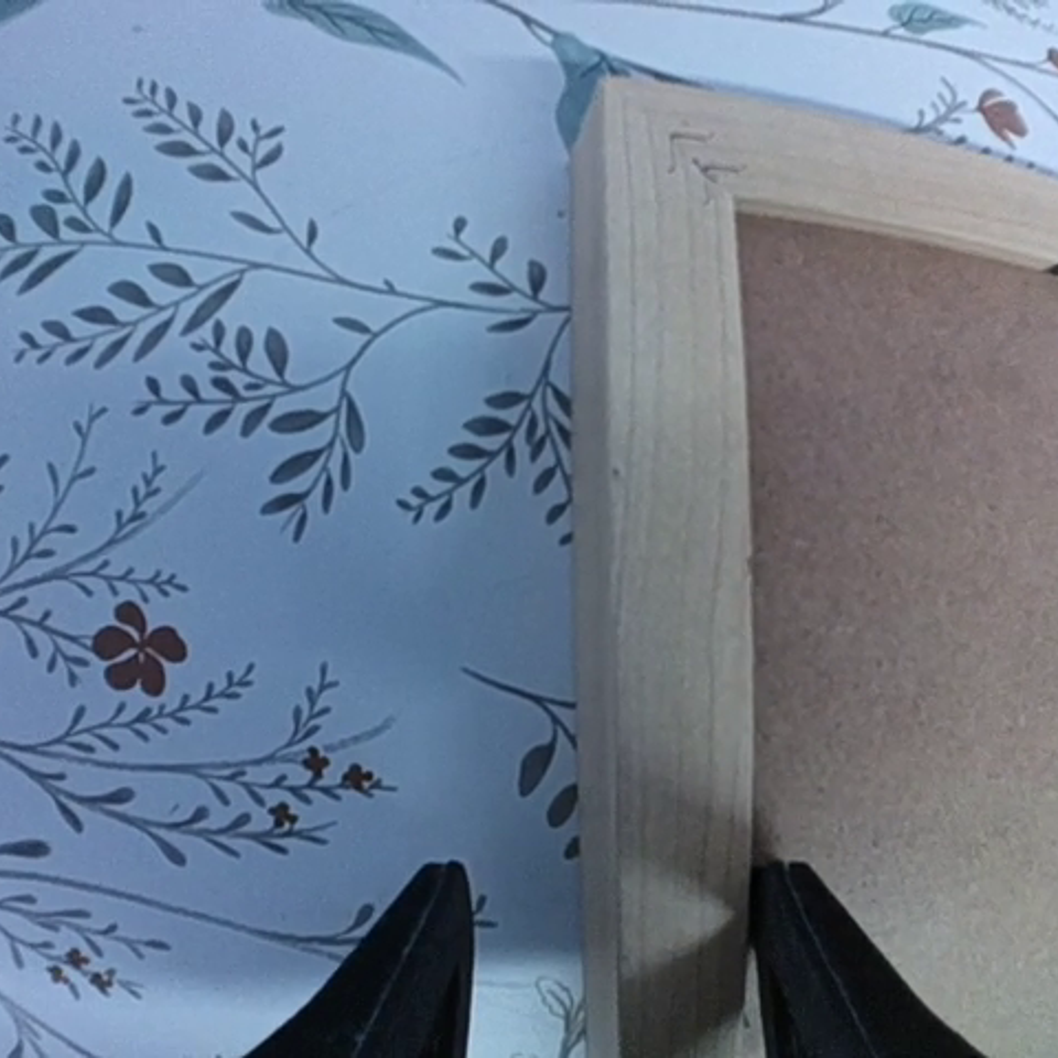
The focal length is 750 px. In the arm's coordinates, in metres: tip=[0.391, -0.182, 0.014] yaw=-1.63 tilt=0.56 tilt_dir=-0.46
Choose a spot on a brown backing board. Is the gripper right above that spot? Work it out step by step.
Brown backing board: at (1039, 490)
Spot straight below the gripper: (615, 899)
Offset right in the picture ≈ 0.074 m
Offset up in the picture ≈ 0.057 m
Picture right, in the arm's axes = (cos(yaw), sin(yaw)) = (cos(-1.63), sin(-1.63)) = (-0.059, -0.998)
Picture up, in the arm's axes = (-sin(yaw), cos(yaw)) = (0.998, -0.059)
Move = offset right × picture right + offset up × picture up = 0.074 × (-0.059, -0.998) + 0.057 × (0.998, -0.059) = (0.053, -0.077) m
Goal = tip + move = (0.391, -0.182) + (0.053, -0.077) = (0.444, -0.259) m
Length of the move = √(0.053² + (-0.077)²) = 0.093 m
Lined up (within 0.02 m)? 0.093 ≥ 0.02, so no
